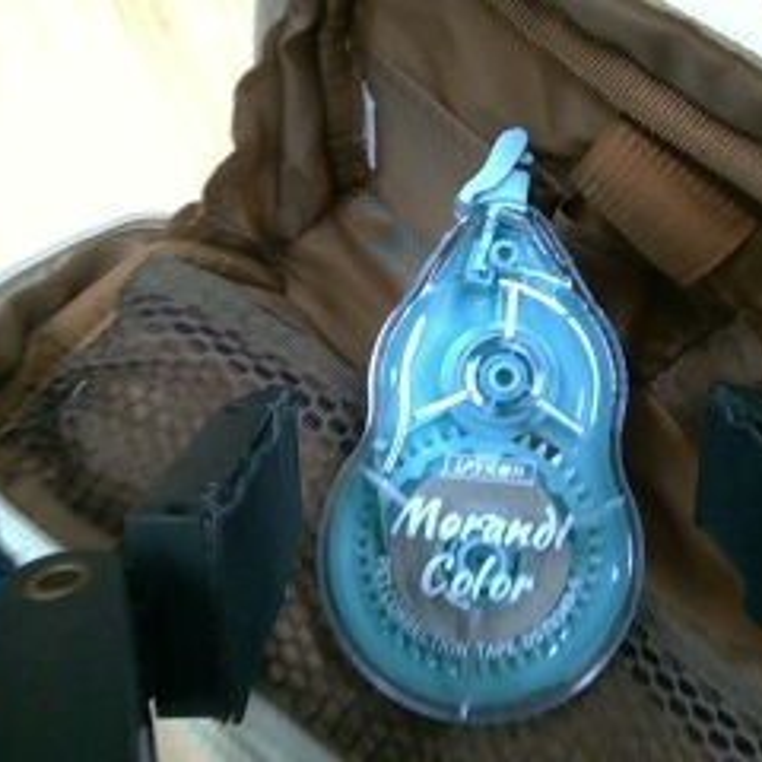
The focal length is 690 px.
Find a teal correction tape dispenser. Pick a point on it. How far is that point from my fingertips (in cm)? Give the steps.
Where the fingertips would meet: at (494, 420), depth ≈ 11.2 cm
Teal correction tape dispenser: at (481, 531), depth ≈ 10.5 cm
Forward = object depth - fingertip depth = 10.5 - 11.2 = -0.7 cm
Right of the fingertips ≈ -0.3 cm
Down from the fingertips ≈ 1.6 cm
Distance = √(forward² + right² + down²) = √((-0.7)² + (-0.3)² + 1.6²) = 1.8 cm
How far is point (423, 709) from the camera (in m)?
0.105
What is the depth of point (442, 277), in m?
0.092
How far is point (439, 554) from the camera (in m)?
0.105
